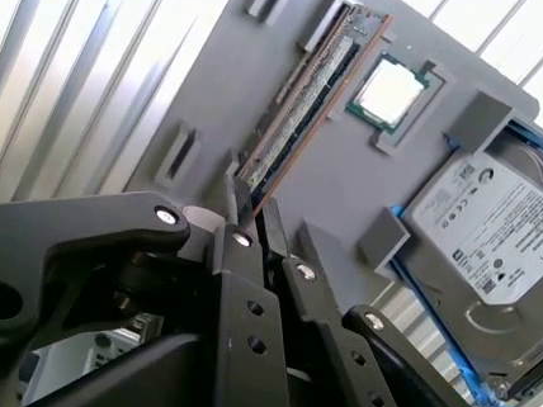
Query: how far away is the ram at x=311, y=100 from the CPU chip at x=392, y=95
Report lengths in inches.
Result: Around 6.9 inches.
Query: how far away is pixel x=48, y=103 from the hard drive at x=501, y=240
Report lengths in inches.
Result: Around 10.6 inches.
Query: how far away is pixel x=453, y=162 from the grey tray at x=225, y=74
Report lengths in inches.
Result: Around 6.0 inches.
Query: how far away is pixel x=80, y=350 from pixel x=242, y=223
Report lengths in inches.
Result: Around 7.6 inches.
